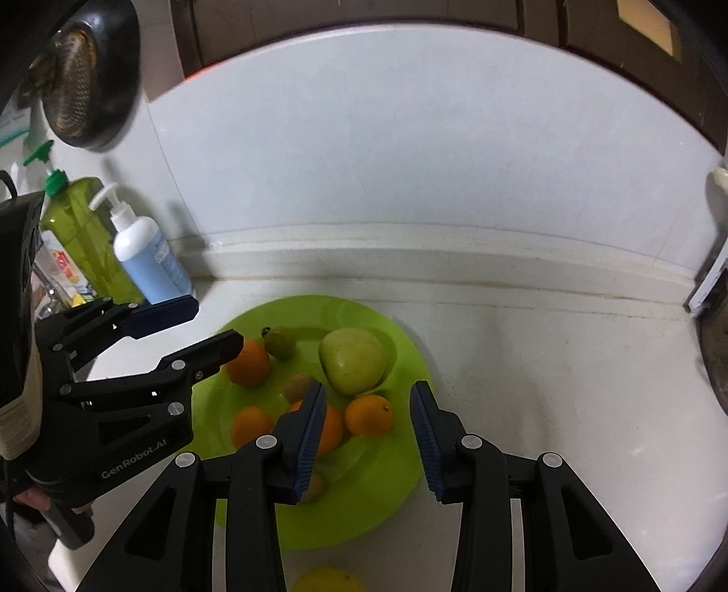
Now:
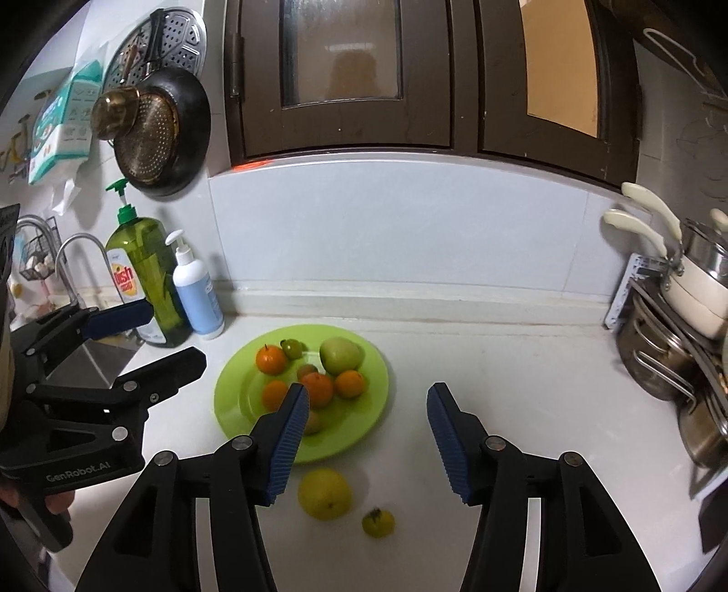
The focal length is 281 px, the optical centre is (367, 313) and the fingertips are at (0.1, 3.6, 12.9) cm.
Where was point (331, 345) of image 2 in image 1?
[337, 350]
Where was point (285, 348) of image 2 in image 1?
[271, 342]
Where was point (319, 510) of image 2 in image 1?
out of view
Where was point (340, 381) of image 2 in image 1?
[354, 412]
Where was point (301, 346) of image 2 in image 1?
[296, 335]
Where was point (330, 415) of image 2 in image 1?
[340, 465]
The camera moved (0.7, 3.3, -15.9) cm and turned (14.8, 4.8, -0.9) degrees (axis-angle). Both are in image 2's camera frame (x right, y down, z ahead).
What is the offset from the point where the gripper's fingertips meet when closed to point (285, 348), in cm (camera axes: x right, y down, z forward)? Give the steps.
In image 1: (271, 342)
Lens distortion: small
With the camera's turn undone = (271, 342) rotated by (-14.8, -4.8, 0.9) degrees = (235, 420)
Shift in y = 420 - 348 = 72 px
Pixels from centre = 420 - 313 = 107 px
Depth = (focal length * move down - pixels from centre * move ahead) / shift = (281 * 3.3 - 107 * (-15.9)) / 72 = (927.3 - (-1701.3)) / 72 = 2628.6 / 72 = 36.5 cm
Right of the camera: about -11.1 cm
Down from the camera: about 4.7 cm
From the fingertips = (right, down, depth) - fingertips = (-11.1, 4.7, 36.5) - (0.1, 3.6, 12.9) = (-11.2, 1.1, 23.6) cm
Is that point where the fingertips would close? no
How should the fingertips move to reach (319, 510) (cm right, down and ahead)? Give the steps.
In image 1: out of view, so can't triangulate
Depth by eye: about 19.1 cm
Right of the camera: about -4.0 cm
Down from the camera: about 16.5 cm
From the fingertips = (right, down, depth) - fingertips = (-4.0, 16.5, 19.1) - (0.1, 3.6, 12.9) = (-4.1, 12.9, 6.2) cm
Is that point where the fingertips would close? no
